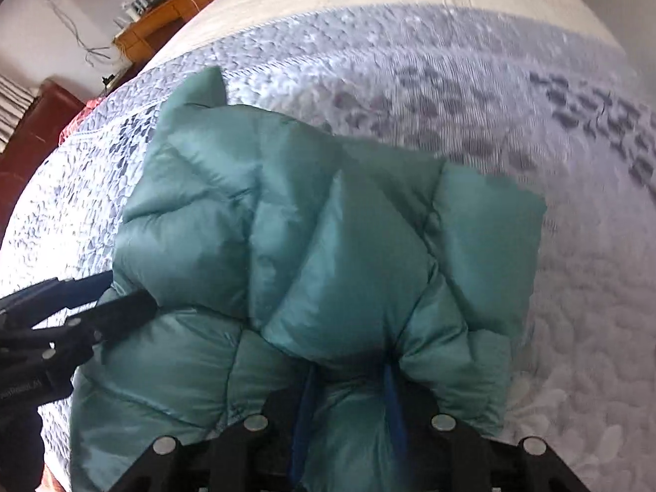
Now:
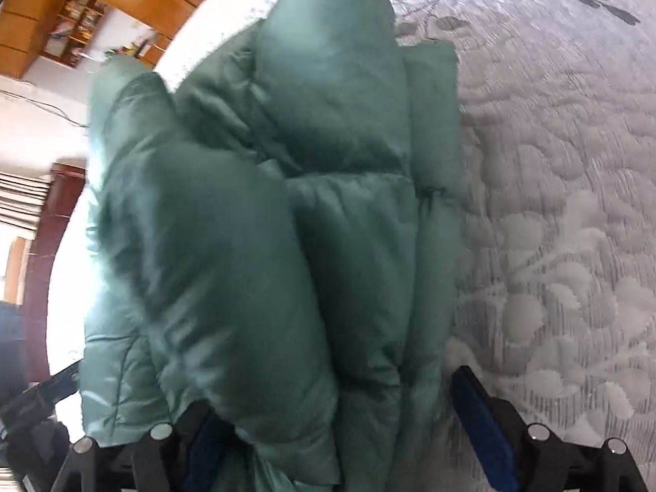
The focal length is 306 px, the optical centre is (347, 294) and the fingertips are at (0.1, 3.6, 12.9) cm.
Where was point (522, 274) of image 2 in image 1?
[504, 415]
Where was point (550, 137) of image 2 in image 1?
[559, 316]
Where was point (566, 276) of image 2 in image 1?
[533, 421]
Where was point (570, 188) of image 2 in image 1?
[558, 360]
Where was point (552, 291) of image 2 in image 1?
[520, 430]
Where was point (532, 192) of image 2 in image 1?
[533, 357]
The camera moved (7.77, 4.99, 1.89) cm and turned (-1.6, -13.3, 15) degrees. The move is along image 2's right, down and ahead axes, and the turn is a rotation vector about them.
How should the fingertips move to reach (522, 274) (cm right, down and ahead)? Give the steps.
In image 1: (504, 415)
Lens distortion: too large to triangulate
Depth ≈ 12.3 cm
Right of the camera ≈ 8.0 cm
Down from the camera ≈ -0.9 cm
From the fingertips = (right, down, depth) - fingertips = (8.0, -0.9, 12.3) - (0.1, 3.6, 12.9) = (7.9, -4.5, -0.6) cm
Between the fingers? no
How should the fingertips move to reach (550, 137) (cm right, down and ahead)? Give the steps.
In image 1: (559, 316)
Lens distortion: too large to triangulate
Depth ≈ 12.0 cm
Right of the camera ≈ 10.9 cm
Down from the camera ≈ -8.4 cm
From the fingertips = (right, down, depth) - fingertips = (10.9, -8.4, 12.0) - (0.1, 3.6, 12.9) = (10.8, -12.0, -0.9) cm
Between the fingers? no
